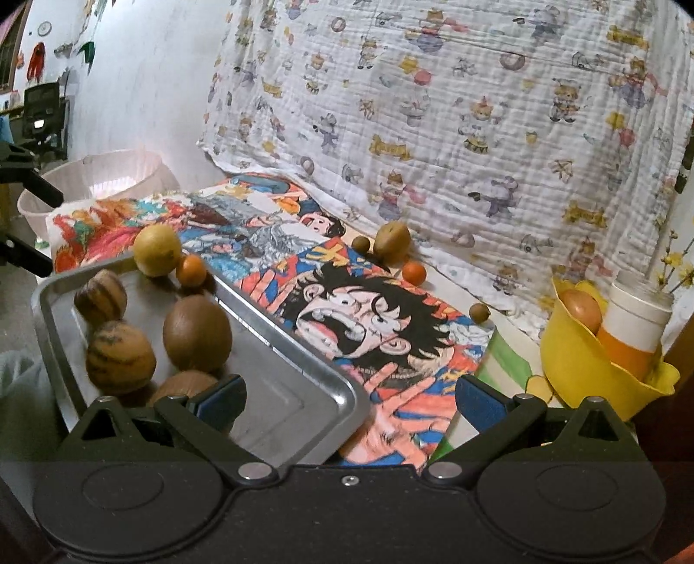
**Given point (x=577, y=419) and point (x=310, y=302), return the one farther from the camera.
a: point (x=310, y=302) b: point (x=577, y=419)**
a

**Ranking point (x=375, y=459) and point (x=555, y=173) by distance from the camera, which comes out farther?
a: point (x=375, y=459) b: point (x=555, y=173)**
b

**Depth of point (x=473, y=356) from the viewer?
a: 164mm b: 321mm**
b

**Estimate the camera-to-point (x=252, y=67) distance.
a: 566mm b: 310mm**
a

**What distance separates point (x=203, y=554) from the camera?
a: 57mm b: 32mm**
b

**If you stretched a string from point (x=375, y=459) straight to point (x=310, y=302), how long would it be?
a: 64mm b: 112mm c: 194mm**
c

